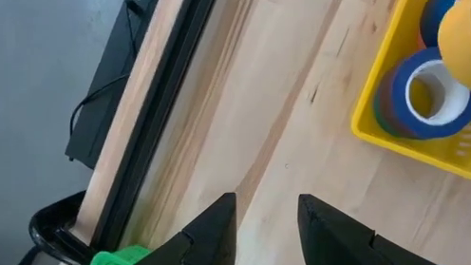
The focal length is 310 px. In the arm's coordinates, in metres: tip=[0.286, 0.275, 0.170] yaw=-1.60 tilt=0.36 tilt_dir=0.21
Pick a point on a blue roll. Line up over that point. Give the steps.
Blue roll: at (458, 104)
Going straight down, the gripper lands at: (270, 181)
Offset right in the image ≈ 0.129 m
Offset up in the image ≈ 0.057 m
Image right, in the arm's axes = (cos(yaw), sin(yaw)) = (cos(-1.60), sin(-1.60)) = (-0.029, -1.000)
Image up, in the arm's axes = (-sin(yaw), cos(yaw)) = (1.000, -0.029)
Move = offset right * image right + offset up * image up = 0.129 * (-0.029, -1.000) + 0.057 * (1.000, -0.029) = (0.053, -0.131) m
Goal = tip + move = (0.286, 0.275) + (0.053, -0.131) = (0.339, 0.144) m
Distance to move = sqrt(0.053^2 + (-0.131)^2) = 0.141 m
Lined up to begin with (within 0.02 m)? 0.141 >= 0.02, so no
